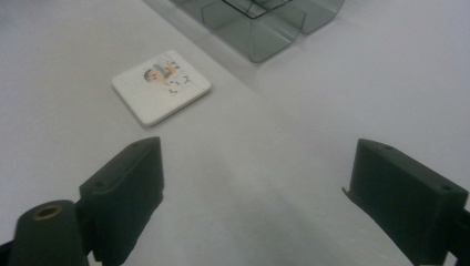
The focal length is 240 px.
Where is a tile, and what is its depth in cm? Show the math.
Position in the image: (161, 85)
Edge pixels: (127, 105), (192, 66)
Size in pixels = √((192 − 127)² + (105 − 66)²) = 76 px
Physical size ≈ 5.8 cm
Distance from the camera = focal length × physical size ÷ size in pixels = 240 × 5.8 ÷ 76 = 18.3 cm
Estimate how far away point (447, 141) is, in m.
0.162
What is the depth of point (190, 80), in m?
0.184
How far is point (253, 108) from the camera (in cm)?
17.7
